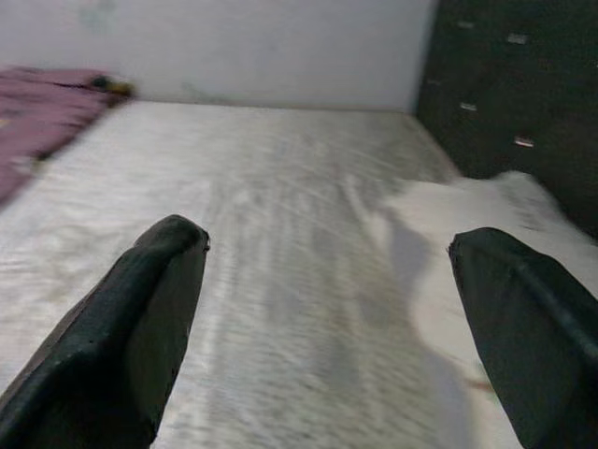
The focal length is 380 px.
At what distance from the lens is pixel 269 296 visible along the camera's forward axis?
637mm

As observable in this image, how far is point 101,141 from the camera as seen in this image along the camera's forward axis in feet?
3.61

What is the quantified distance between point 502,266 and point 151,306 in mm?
70

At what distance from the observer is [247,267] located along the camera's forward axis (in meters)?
0.69

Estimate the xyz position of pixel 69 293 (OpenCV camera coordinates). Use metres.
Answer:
(-0.376, 0.119, 0.619)

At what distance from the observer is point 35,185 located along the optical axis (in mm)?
886

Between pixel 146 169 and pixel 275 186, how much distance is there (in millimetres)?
339

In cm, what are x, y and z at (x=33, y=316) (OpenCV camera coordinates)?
(-40.5, 14.6, 57.6)

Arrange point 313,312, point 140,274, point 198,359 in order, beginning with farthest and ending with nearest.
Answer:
point 313,312 > point 198,359 > point 140,274

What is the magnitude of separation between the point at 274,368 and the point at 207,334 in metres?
0.11

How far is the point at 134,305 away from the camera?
0.204 ft

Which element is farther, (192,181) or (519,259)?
(192,181)

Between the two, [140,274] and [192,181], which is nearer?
[140,274]

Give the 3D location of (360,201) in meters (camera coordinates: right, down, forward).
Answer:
(0.143, -0.045, 0.910)

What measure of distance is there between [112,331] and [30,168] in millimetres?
1076

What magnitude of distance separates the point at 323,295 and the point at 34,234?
0.57 meters

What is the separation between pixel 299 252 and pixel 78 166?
2.105ft

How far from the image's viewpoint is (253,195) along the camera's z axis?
90.0 centimetres

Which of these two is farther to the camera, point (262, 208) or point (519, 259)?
point (262, 208)

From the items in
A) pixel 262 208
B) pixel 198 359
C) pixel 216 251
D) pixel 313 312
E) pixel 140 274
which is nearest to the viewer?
pixel 140 274

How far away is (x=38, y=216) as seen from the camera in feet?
2.58

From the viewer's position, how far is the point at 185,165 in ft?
3.31

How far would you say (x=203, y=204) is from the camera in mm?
856
